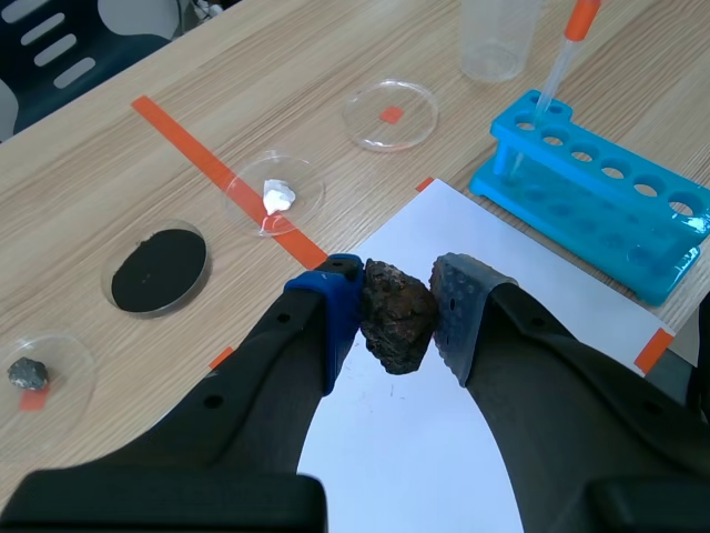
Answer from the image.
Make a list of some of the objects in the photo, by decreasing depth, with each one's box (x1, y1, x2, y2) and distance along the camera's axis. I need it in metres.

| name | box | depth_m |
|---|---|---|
| dark chair | [0, 0, 170, 133] | 0.966 |
| petri dish | [343, 79, 438, 152] | 0.422 |
| clear plastic cup | [460, 0, 544, 82] | 0.393 |
| petri dish | [224, 150, 325, 237] | 0.388 |
| black powder | [111, 229, 207, 313] | 0.357 |
| petri dish | [101, 220, 212, 319] | 0.357 |
| blue test tube rack | [469, 91, 710, 305] | 0.316 |
| petri dish | [0, 332, 95, 462] | 0.306 |
| gray rock | [8, 358, 49, 391] | 0.303 |
| white paper sheet | [300, 181, 663, 533] | 0.270 |
| pipette with orange bulb | [534, 0, 601, 124] | 0.235 |

